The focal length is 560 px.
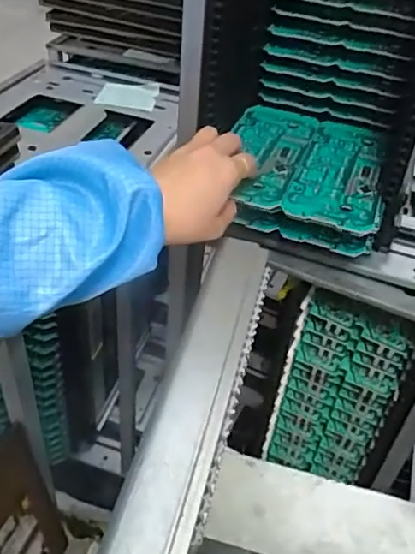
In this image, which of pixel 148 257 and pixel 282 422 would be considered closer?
pixel 148 257

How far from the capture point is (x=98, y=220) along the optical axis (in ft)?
1.28

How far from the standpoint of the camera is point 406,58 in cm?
59.4

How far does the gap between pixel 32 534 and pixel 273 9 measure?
91.8cm

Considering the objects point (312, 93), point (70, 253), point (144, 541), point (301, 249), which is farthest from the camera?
point (312, 93)

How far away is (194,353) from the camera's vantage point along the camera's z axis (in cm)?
42.6

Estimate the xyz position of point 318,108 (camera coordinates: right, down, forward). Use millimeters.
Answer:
(134, -203, 664)

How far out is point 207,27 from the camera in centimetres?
47.6

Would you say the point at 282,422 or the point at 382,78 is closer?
the point at 382,78

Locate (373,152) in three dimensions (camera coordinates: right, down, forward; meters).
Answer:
(0.179, -0.134, 0.598)

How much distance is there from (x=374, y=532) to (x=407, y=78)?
45.1 cm

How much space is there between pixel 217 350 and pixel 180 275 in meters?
0.26

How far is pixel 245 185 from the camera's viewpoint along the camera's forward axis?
53.1 cm

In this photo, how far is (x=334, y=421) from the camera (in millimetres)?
720

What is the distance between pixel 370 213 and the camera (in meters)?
0.51

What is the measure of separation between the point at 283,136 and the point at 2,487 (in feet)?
2.04

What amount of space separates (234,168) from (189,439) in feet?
0.71

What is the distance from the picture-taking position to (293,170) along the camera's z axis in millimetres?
555

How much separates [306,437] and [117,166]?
52.0 centimetres

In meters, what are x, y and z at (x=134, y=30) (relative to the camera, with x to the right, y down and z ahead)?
(-0.132, -0.448, 0.991)

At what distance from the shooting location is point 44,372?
821 millimetres

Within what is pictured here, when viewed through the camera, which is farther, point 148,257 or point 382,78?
point 382,78

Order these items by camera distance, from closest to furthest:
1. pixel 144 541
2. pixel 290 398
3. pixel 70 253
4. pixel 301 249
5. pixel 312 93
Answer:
pixel 144 541 → pixel 70 253 → pixel 301 249 → pixel 312 93 → pixel 290 398
